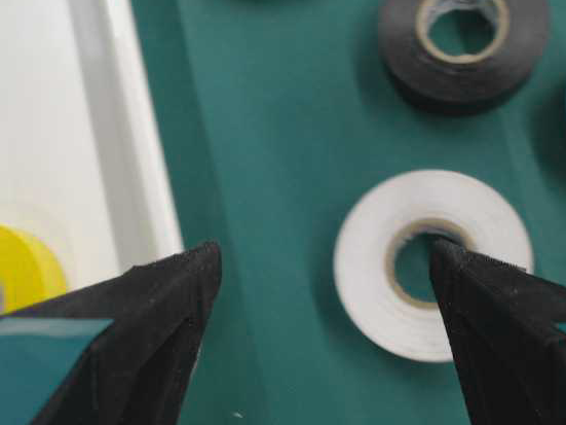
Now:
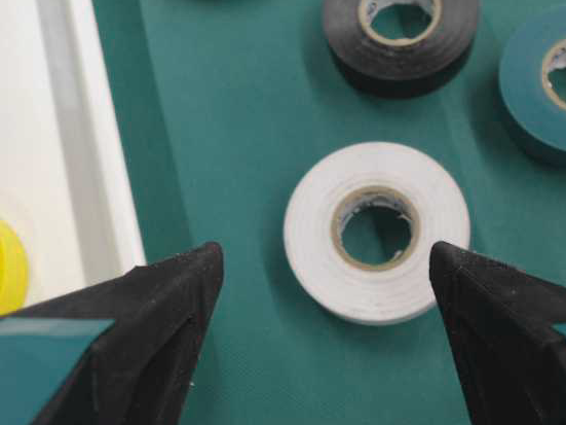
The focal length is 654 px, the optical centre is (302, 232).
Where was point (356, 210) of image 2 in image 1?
[412, 243]
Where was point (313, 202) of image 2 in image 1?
[366, 233]
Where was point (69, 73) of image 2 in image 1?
[106, 80]
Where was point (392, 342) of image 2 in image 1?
[445, 379]
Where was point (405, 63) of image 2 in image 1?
[466, 83]
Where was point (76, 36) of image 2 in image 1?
[116, 50]
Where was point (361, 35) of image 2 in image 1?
[419, 51]
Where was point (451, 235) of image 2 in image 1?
hidden
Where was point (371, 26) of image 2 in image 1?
[429, 38]
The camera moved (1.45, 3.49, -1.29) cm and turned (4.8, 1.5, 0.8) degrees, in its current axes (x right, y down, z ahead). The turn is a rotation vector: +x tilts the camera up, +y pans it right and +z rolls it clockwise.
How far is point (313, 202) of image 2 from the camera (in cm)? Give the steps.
Same point in image 1: (366, 233)
Lens distortion: small
Without the rotation = (366, 233) rotated by (-4.8, -1.5, -0.8) degrees = (349, 287)
Disparity in y = 287 - 202 = 85 px
Pixels from centre = 287 - 232 = 55 px
Depth = (focal length * move down - pixels from centre * move ahead) / disparity = (654 * 3.49 - 55 * (-1.29)) / 85 = (2282.46 - (-70.95)) / 85 = 2353.41 / 85 = 27.7 cm
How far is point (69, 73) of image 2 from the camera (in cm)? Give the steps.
Same point in image 1: (106, 80)
Lens distortion: small
Without the rotation = (106, 80) rotated by (-4.8, -1.5, -0.8) degrees = (89, 139)
Disparity in y = 139 - 73 = 66 px
Pixels from centre = 139 - 232 = -93 px
Depth = (focal length * move down - pixels from centre * move ahead) / disparity = (654 * 3.49 - (-93) * (-1.29)) / 66 = (2282.46 - 119.97) / 66 = 2162.49 / 66 = 32.8 cm
